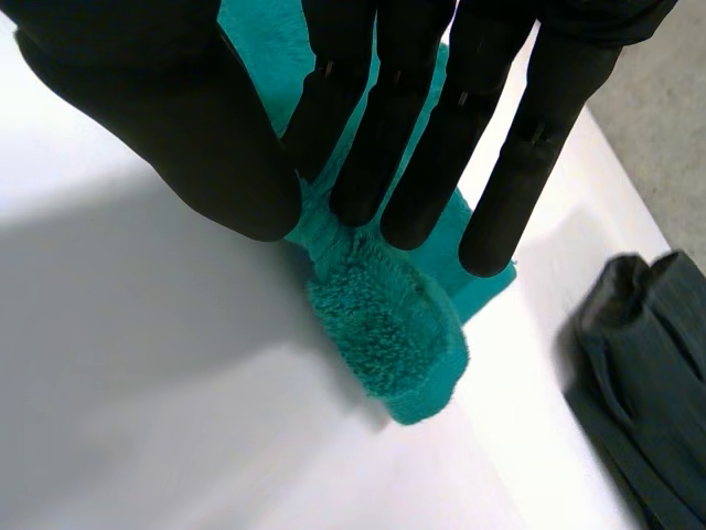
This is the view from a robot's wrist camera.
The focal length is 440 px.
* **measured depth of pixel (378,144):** 12.8 centimeters
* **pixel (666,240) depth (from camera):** 60.6 centimeters
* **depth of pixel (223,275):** 16.2 centimeters
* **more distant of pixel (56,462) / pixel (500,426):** Pixel (500,426)
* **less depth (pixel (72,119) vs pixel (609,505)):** Pixel (72,119)
